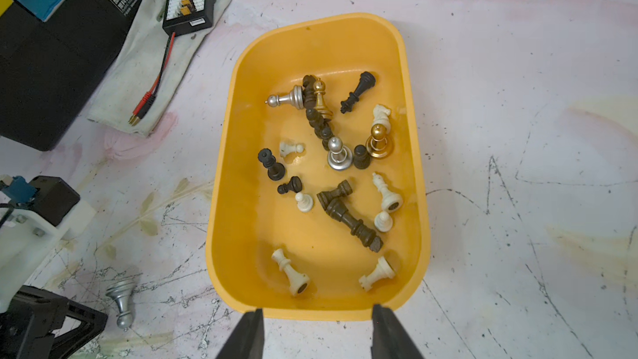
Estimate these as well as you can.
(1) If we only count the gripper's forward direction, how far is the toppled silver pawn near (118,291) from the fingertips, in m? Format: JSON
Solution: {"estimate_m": 0.149}
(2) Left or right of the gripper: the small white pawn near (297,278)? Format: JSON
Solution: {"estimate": "left"}
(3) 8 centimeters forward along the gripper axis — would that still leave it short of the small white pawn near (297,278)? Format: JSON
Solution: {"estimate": true}
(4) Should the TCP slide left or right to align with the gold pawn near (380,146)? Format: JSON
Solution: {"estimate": "right"}
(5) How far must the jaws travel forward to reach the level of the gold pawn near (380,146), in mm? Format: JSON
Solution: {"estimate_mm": 190}
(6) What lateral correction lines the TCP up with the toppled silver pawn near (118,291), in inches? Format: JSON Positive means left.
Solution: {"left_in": 7.9}
